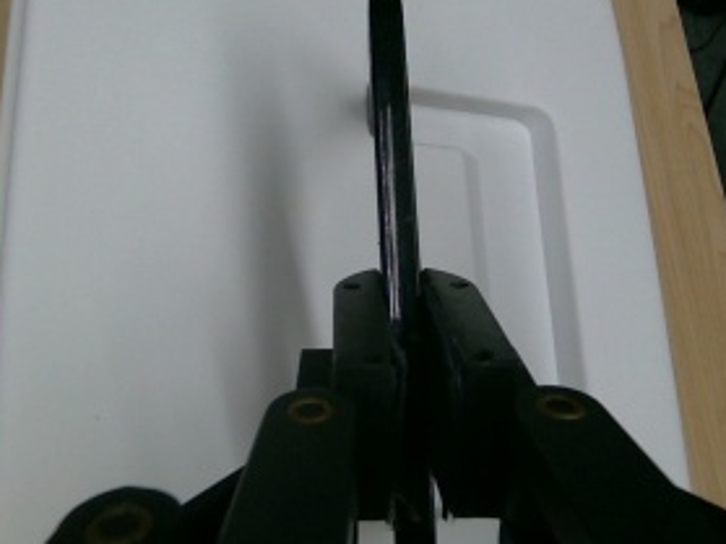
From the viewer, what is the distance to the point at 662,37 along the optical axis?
39.9 cm

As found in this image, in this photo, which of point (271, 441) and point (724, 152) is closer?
point (271, 441)

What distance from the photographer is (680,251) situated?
37.7 centimetres

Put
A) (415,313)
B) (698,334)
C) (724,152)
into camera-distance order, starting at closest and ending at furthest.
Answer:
(415,313)
(698,334)
(724,152)

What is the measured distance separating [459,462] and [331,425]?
2.1cm

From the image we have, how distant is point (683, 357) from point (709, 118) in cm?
122.2

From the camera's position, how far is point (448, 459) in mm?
79

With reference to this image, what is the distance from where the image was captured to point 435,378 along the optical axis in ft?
0.281

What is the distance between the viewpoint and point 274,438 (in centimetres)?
6.4

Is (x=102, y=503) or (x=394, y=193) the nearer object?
(x=102, y=503)

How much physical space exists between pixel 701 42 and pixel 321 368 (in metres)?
1.612

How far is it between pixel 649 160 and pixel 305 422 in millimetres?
380

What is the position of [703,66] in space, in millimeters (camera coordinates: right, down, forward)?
(810, -489, 1354)

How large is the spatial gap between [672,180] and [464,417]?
0.373m

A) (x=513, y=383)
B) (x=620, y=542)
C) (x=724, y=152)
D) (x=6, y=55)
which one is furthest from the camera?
(x=724, y=152)

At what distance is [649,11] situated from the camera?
39.8cm

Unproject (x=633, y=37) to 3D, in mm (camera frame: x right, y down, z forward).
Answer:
(185, -160, 389)

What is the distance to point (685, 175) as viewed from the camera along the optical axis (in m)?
0.388

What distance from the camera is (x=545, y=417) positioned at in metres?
0.068

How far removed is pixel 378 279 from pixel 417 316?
1.6 cm

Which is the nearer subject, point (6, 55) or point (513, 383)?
point (513, 383)

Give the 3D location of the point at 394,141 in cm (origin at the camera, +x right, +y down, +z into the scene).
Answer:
(0.6, -2.5, 10.9)

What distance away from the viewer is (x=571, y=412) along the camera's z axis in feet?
0.232
